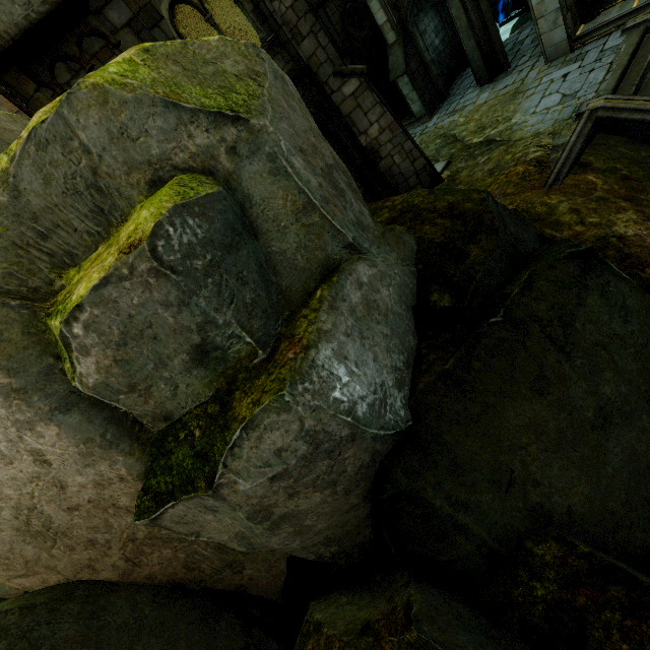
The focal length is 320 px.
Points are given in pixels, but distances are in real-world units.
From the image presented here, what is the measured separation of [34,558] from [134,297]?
3.14 m

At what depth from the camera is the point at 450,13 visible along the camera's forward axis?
41.7ft

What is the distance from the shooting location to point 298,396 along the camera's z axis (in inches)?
94.7

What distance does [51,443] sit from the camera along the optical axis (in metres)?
2.79

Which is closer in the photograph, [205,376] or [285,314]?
[205,376]

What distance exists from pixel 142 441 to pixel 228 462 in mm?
1169

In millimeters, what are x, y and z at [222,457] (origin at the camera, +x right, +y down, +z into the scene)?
(-756, 981, 2406)

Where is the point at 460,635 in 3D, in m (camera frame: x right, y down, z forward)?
(1.00, 2.28, 2.39)

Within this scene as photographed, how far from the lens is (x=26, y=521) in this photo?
309 cm

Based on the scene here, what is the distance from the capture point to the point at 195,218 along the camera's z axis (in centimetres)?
253

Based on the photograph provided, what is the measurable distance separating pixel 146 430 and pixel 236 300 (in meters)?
1.55

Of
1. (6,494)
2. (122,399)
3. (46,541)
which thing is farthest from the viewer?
(46,541)

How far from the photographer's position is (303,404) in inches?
95.4

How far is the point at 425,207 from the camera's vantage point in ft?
14.8

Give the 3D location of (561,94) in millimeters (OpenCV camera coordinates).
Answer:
(7402, -7211, 10188)

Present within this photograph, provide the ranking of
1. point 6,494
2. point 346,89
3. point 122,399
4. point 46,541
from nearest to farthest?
point 122,399, point 6,494, point 46,541, point 346,89

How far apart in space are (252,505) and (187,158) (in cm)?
300

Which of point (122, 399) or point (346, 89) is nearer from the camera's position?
point (122, 399)

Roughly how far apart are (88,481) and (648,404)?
5.75 meters

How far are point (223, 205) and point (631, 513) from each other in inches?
196

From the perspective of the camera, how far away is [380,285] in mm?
3457

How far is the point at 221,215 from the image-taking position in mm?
2738
